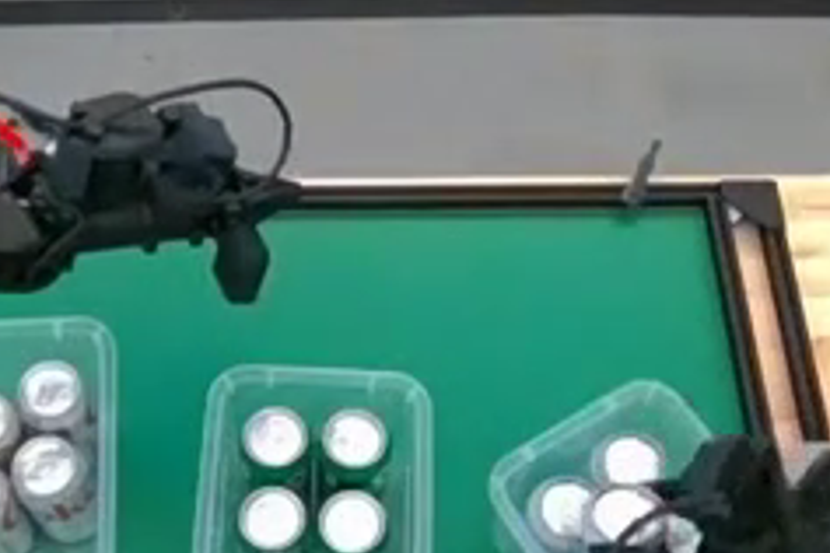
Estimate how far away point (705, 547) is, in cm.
76.6
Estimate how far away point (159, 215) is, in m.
0.89
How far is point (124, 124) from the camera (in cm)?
82.1
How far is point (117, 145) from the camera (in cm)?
80.9
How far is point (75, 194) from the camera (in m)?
0.84
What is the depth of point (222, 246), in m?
0.89
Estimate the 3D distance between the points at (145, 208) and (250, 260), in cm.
9.5
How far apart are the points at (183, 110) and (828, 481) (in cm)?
59.8
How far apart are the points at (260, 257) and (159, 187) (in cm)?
10.2
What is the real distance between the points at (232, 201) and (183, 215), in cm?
4.3
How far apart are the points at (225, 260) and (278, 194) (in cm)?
9.4
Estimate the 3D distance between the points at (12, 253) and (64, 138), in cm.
9.3
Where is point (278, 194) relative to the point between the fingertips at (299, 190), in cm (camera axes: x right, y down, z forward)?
-1.8, 0.7, -2.4
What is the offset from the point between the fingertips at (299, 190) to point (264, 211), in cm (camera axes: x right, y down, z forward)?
-3.0, 2.1, -1.9
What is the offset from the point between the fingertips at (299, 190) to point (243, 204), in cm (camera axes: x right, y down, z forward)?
-4.6, 2.0, -5.8
